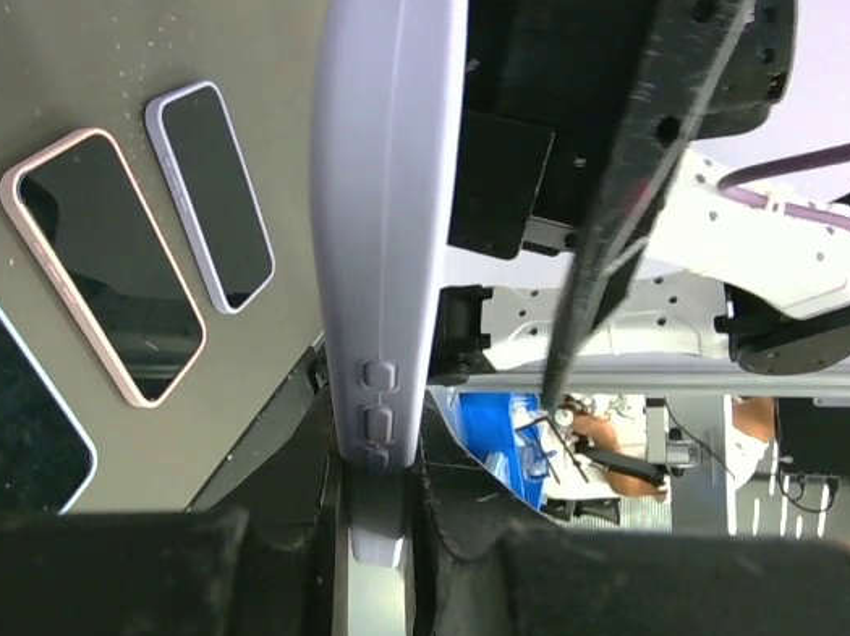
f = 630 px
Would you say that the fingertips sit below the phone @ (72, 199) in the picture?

Yes.

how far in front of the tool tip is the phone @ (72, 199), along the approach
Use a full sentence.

The approach depth from the fingertips to the phone @ (72, 199) is about 17.1 centimetres.

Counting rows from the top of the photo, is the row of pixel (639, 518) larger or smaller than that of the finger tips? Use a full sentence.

The row number is larger for pixel (639, 518).

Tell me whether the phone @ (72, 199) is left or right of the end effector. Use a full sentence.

From the hand's current position, the phone @ (72, 199) is to the left.

